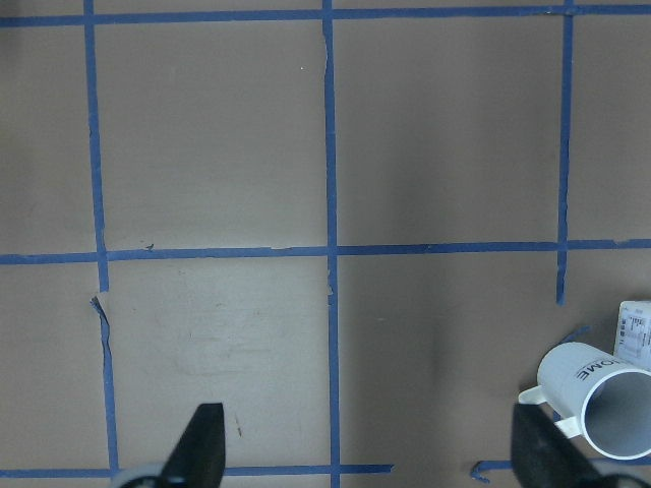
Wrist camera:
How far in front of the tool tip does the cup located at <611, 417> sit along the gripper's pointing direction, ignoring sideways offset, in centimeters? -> 28.9 cm
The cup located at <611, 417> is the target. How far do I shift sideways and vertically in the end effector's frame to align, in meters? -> 0.268 m to the right; 0.144 m down
